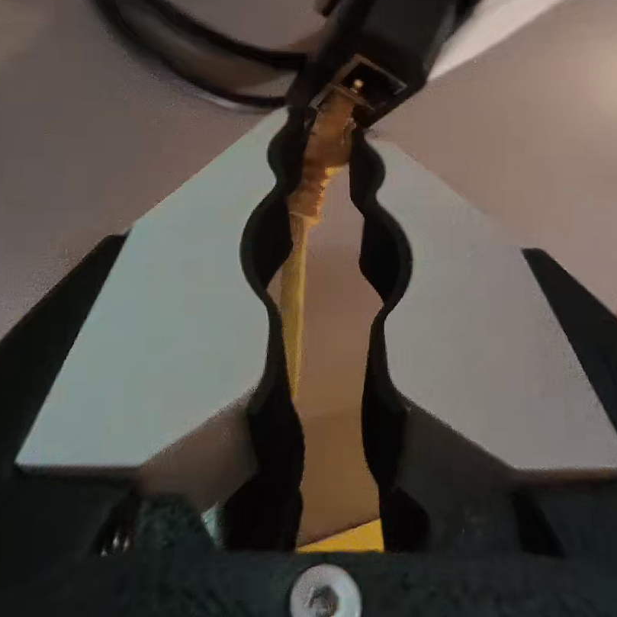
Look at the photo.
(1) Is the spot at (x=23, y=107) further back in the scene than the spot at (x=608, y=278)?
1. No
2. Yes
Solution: 1. No
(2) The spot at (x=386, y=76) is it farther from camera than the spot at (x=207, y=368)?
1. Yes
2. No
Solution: 1. Yes
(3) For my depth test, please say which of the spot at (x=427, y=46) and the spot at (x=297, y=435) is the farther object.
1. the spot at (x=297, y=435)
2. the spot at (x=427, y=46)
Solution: 1. the spot at (x=297, y=435)
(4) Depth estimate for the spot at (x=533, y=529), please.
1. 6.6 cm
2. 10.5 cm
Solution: 1. 6.6 cm
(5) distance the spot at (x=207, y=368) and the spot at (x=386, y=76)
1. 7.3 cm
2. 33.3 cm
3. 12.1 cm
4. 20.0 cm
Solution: 1. 7.3 cm
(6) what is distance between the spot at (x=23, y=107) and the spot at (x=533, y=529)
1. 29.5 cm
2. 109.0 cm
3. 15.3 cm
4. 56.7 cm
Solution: 3. 15.3 cm
